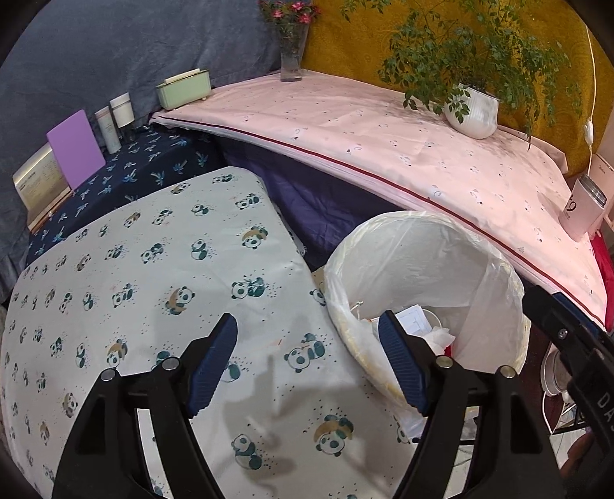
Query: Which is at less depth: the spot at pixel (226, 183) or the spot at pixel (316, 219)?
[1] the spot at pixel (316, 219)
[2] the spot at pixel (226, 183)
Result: [2] the spot at pixel (226, 183)
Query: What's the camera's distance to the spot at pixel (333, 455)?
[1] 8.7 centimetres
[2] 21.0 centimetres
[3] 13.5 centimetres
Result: [3] 13.5 centimetres
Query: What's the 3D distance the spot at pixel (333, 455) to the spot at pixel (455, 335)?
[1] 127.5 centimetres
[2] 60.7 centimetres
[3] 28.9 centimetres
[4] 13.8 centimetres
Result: [3] 28.9 centimetres
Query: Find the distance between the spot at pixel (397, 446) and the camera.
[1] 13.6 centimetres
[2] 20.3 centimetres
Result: [1] 13.6 centimetres
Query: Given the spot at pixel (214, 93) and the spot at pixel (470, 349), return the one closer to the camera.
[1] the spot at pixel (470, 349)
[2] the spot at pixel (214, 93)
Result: [1] the spot at pixel (470, 349)
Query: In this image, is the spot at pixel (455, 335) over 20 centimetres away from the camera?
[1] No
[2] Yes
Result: [2] Yes
